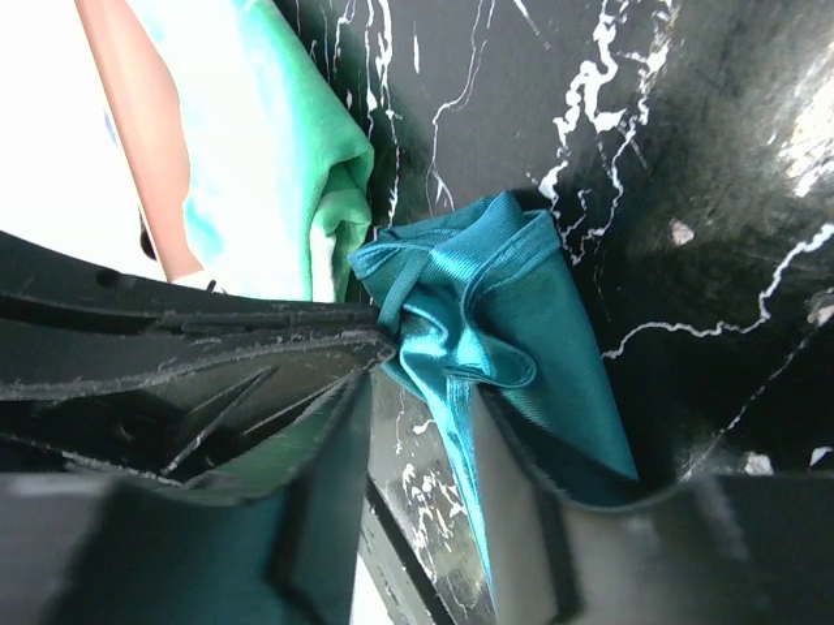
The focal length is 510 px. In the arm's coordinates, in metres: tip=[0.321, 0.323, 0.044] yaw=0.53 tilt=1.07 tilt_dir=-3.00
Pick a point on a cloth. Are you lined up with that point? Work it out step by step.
Cloth: at (473, 289)
Where the gripper would land if lowered straight down: (432, 378)
Error right in the picture ≈ 0.014 m
Error up in the picture ≈ 0.035 m
Picture right, in the arm's axes = (cos(yaw), sin(yaw)) = (cos(0.53), sin(0.53)) = (0.863, 0.506)
Picture up, in the arm's axes = (-sin(yaw), cos(yaw)) = (-0.506, 0.863)
Move = error right * picture right + error up * picture up = 0.014 * (0.863, 0.506) + 0.035 * (-0.506, 0.863) = (-0.006, 0.037) m
Goal = tip + move = (0.321, 0.323) + (-0.006, 0.037) = (0.315, 0.360) m
Length of the move = sqrt((-0.006)^2 + 0.037^2) = 0.037 m
Lined up (within 0.02 m)? 0.037 >= 0.02, so no
